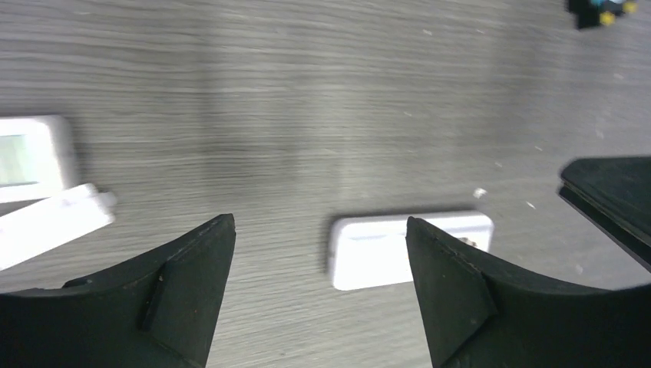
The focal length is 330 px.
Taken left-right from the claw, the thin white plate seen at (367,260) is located 31 millimeters right.
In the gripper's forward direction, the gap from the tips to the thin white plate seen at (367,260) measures 20 millimeters.
